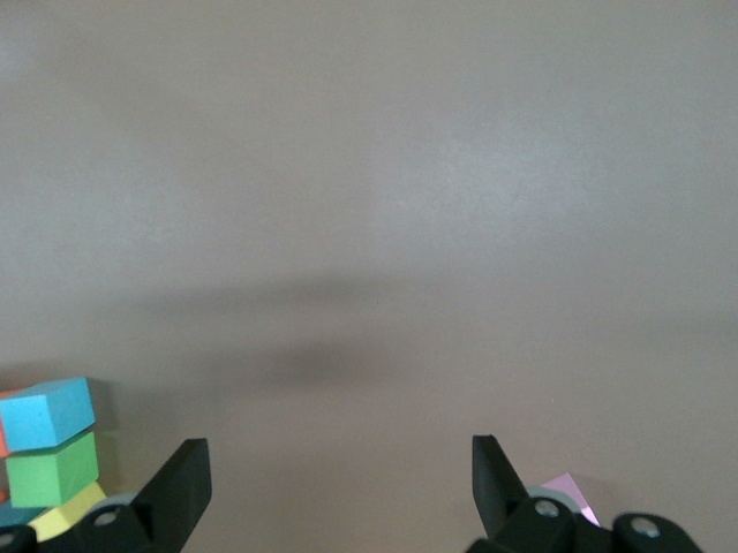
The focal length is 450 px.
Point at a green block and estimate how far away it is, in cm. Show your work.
Pixel: (44, 477)
Edges: (46, 449), (63, 503)
Size in the image = sqrt((63 - 46)^2 + (503 - 449)^2) = 57 px
Real size ≈ 6.4 cm
Distance from the camera = focal length * real size / size in the image = 450 * 6.4 / 57 = 50.5 cm
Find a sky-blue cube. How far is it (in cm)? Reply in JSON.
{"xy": [47, 414], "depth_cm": 48.1}
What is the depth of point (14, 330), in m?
0.542
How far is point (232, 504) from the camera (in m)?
0.542
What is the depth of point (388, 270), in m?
0.495
